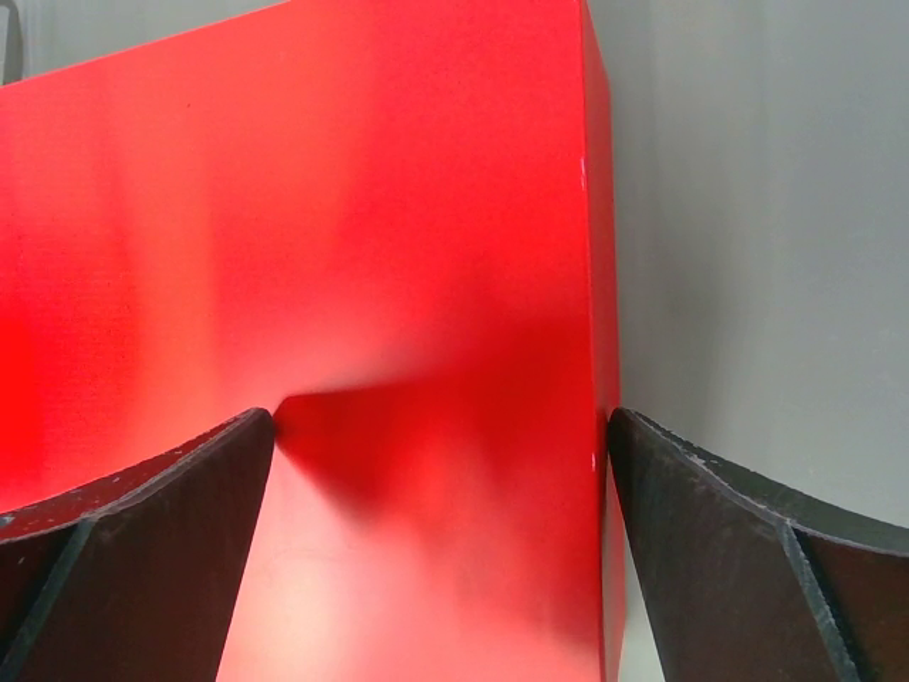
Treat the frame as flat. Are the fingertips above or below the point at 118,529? Above
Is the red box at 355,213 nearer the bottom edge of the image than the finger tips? No
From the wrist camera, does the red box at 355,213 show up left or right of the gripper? Left
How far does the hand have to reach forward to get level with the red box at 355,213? 0.032 meters
